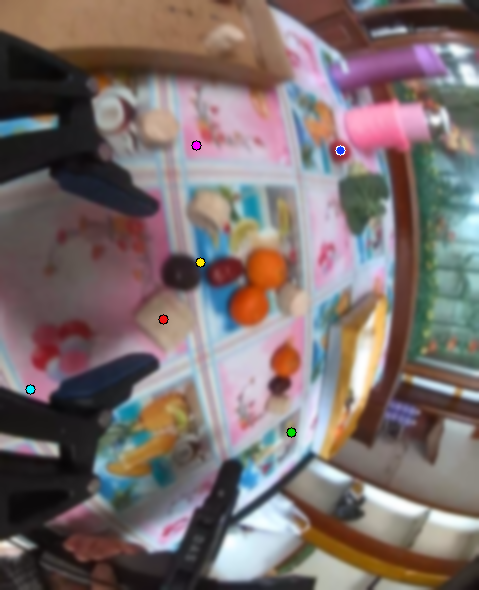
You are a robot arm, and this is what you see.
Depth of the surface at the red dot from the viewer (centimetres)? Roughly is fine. 15
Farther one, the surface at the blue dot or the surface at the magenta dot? surface at the blue dot
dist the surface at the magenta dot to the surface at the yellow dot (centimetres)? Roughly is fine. 9
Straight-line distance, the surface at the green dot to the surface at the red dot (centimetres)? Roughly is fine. 30
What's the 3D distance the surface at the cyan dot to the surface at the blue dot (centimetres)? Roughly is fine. 41
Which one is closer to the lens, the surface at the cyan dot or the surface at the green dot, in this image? surface at the cyan dot
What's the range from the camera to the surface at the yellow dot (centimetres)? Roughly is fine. 18
